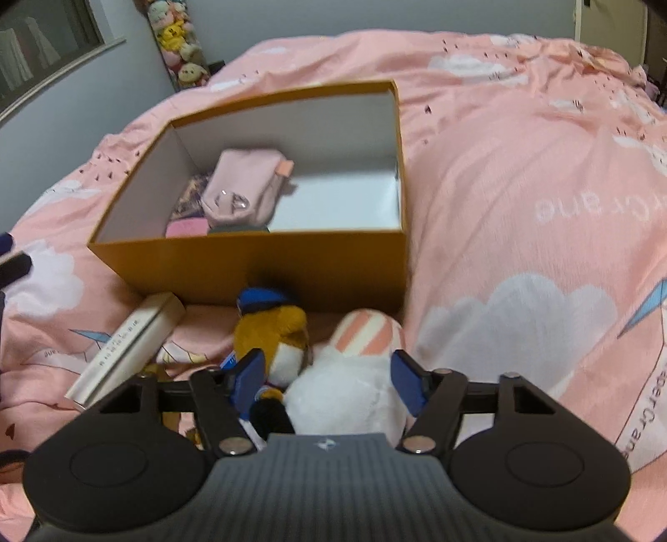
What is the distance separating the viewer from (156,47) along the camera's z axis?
1.420 m

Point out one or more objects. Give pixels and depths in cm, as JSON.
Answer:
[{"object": "slim white carton", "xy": [129, 346], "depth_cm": 24.5}, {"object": "pink pouch", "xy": [246, 183], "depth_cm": 35.1}, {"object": "pink cloud-print duvet", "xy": [520, 187], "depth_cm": 18.0}, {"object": "open orange box", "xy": [249, 267], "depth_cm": 23.8}, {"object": "blue cap", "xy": [261, 299], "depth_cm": 22.5}]

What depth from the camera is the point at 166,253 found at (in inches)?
9.34

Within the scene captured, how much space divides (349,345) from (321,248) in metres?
0.066

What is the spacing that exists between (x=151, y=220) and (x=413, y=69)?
55.7 centimetres

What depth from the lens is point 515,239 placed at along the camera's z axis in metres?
0.165

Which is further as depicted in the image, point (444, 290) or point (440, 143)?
point (440, 143)

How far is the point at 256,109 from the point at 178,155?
0.443 ft

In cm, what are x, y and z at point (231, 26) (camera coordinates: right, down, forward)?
(-62.9, -167.9, 147.4)

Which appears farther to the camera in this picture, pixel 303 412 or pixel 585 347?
pixel 303 412

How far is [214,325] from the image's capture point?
0.965ft

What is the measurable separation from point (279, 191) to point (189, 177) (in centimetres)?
14.7

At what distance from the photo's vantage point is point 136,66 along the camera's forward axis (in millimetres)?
1321

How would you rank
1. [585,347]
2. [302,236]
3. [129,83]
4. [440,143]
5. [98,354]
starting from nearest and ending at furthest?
[585,347] < [302,236] < [98,354] < [440,143] < [129,83]

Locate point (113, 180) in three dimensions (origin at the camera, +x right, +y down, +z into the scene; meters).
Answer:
(-0.432, -0.205, 0.500)

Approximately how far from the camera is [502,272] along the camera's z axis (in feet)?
0.542

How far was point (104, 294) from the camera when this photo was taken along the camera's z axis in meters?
0.279

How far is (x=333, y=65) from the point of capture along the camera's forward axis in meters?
0.532
